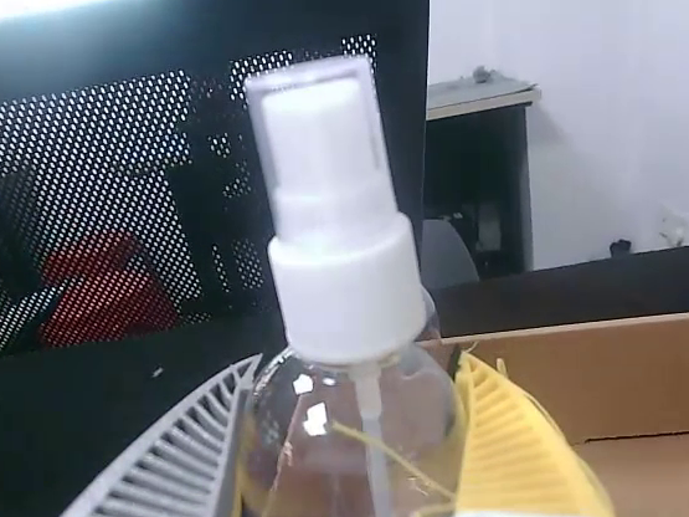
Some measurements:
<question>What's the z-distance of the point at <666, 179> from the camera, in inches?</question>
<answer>about 55.1 inches</answer>
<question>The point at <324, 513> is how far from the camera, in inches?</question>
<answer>about 3.8 inches</answer>
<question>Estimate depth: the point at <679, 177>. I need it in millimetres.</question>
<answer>about 1348 millimetres</answer>
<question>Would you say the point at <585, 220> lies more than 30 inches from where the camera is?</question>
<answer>yes</answer>
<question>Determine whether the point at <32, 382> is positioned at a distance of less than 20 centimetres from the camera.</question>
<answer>no</answer>
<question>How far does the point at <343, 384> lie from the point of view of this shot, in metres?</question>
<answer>about 0.096 metres</answer>
